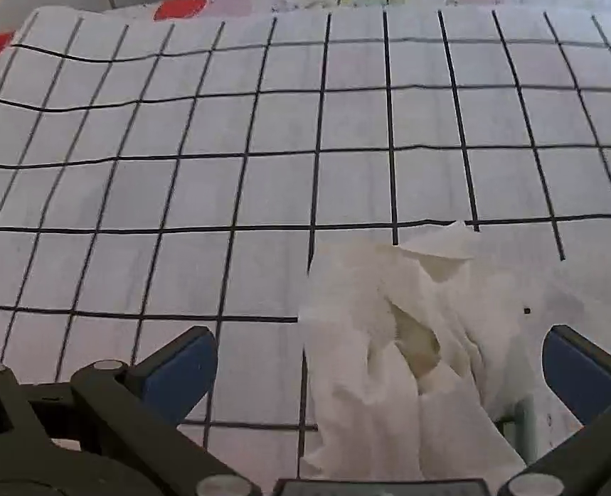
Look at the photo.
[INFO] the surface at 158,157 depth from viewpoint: 29 cm
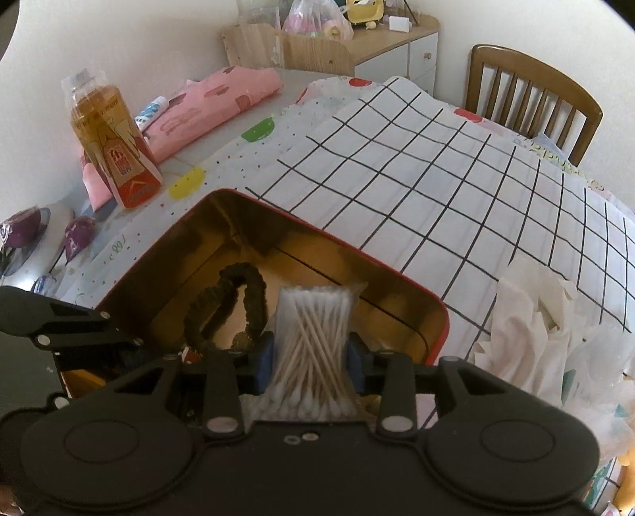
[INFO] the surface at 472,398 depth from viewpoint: 6 cm
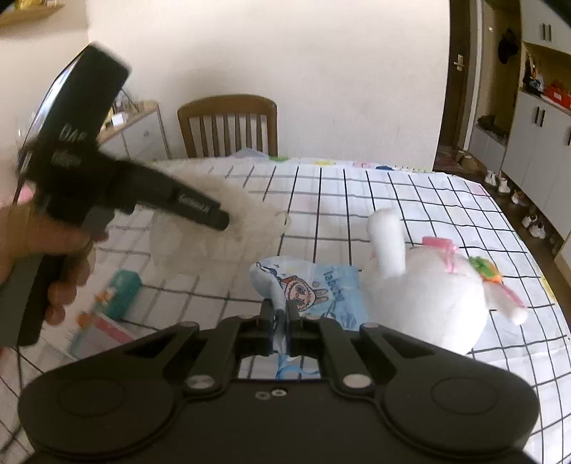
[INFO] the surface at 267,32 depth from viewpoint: 80 cm
